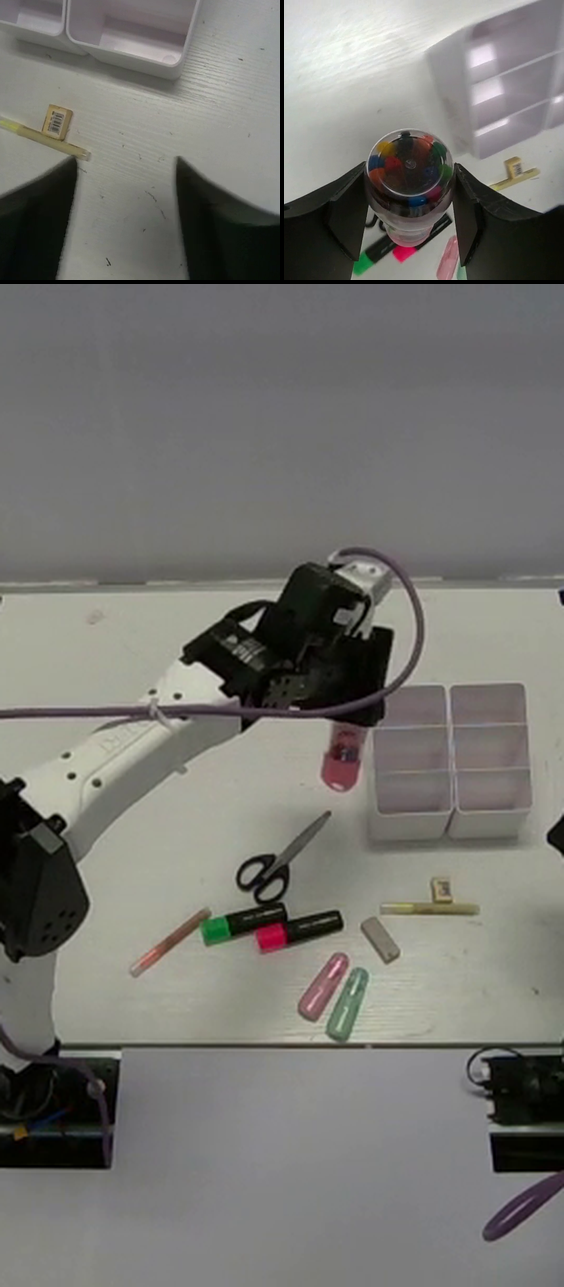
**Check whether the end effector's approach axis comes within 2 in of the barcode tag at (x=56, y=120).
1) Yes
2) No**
2

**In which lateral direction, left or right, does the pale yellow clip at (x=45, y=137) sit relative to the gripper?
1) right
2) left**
2

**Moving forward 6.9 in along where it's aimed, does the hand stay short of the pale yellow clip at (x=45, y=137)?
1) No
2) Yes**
1

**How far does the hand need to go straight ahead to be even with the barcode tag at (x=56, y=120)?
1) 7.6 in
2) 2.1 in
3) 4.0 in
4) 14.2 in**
3

